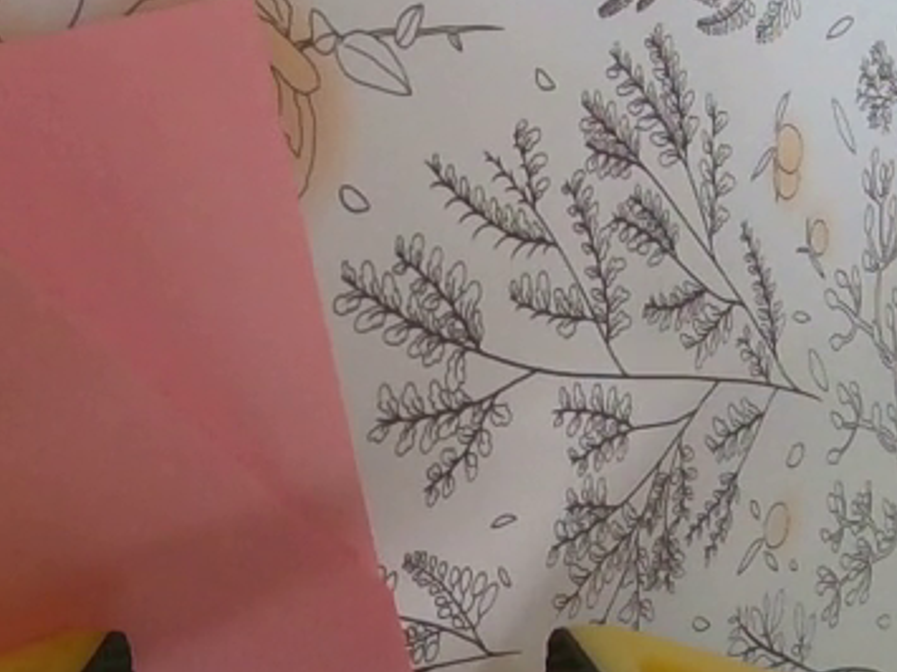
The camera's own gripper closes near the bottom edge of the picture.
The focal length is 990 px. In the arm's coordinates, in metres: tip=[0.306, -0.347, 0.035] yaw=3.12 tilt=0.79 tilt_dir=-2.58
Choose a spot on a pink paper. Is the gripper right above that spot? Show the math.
Pink paper: at (11, 387)
Going straight down, the gripper lands at: (252, 627)
Gap right in the image ~ -0.025 m
Gap up in the image ~ 0.027 m
Image right, in the arm's axes = (cos(yaw), sin(yaw)) = (cos(3.12), sin(3.12)) = (-1.000, 0.022)
Image up, in the arm's axes = (-sin(yaw), cos(yaw)) = (-0.022, -1.000)
Move = gap right * image right + gap up * image up = -0.025 * (-1.000, 0.022) + 0.027 * (-0.022, -1.000) = (0.024, -0.028) m
New position = tip + move = (0.306, -0.347) + (0.024, -0.028) = (0.330, -0.375) m
Length of the move = sqrt(0.024**2 + (-0.028)**2) = 0.037 m
Lined up (within 0.02 m)? 0.037 >= 0.02, so no
